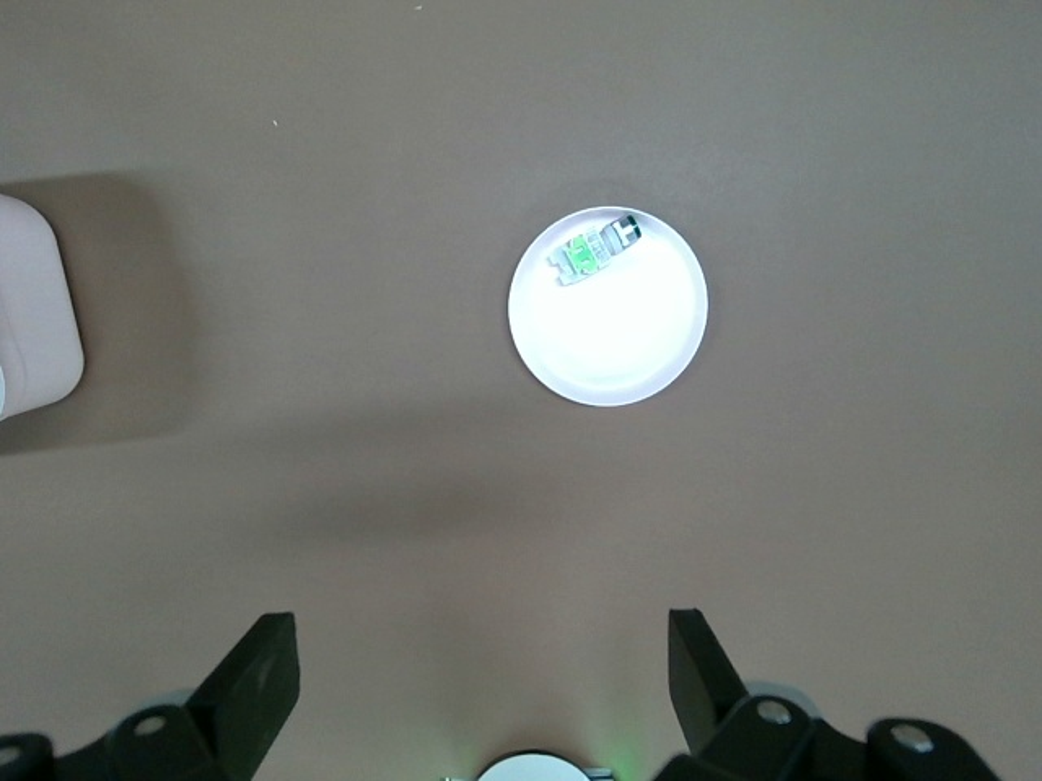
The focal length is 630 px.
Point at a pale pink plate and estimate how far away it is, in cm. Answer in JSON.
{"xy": [611, 350], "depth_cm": 60.4}
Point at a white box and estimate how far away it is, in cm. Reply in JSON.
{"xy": [33, 309], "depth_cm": 55.0}
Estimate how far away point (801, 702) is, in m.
0.665
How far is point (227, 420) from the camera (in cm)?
62.7
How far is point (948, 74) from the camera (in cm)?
55.7
